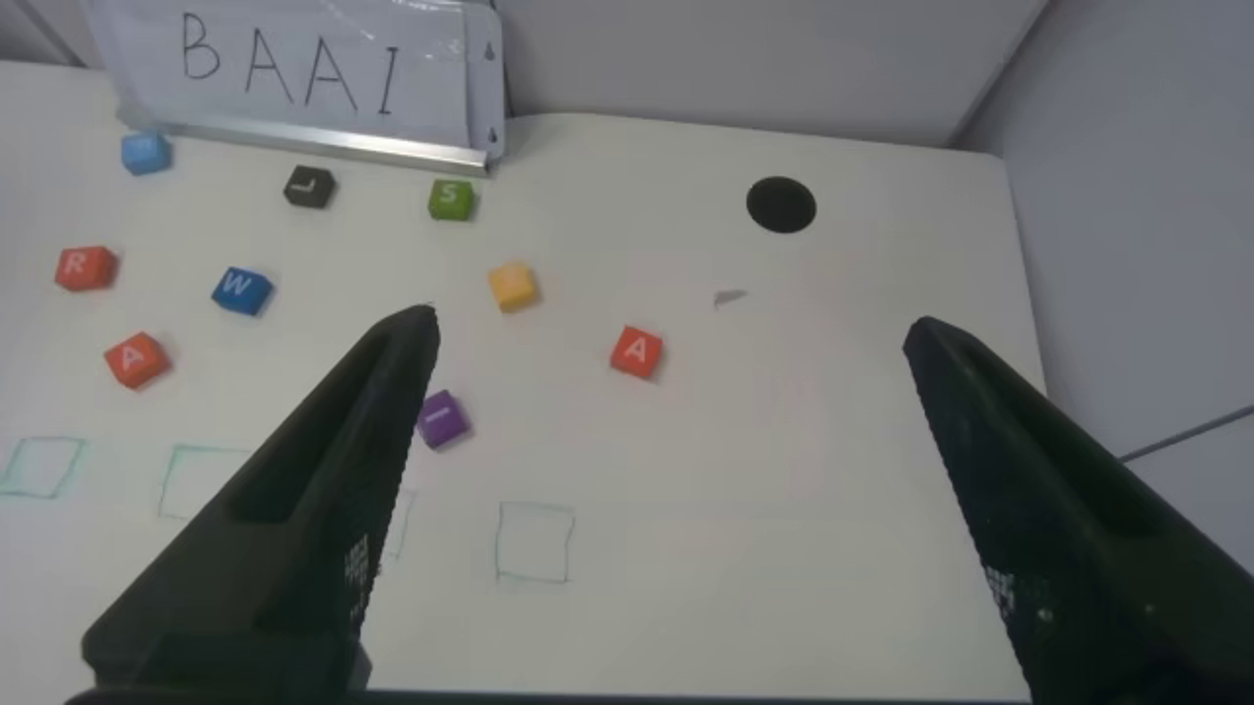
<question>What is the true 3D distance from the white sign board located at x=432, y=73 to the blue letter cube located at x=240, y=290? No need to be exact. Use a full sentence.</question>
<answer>The direct distance between the white sign board located at x=432, y=73 and the blue letter cube located at x=240, y=290 works out to 22 cm.</answer>
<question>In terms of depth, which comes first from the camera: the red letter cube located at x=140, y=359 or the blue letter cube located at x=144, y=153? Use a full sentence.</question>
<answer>Depth-wise, of the red letter cube located at x=140, y=359 and the blue letter cube located at x=144, y=153, the nearer is the red letter cube.</answer>
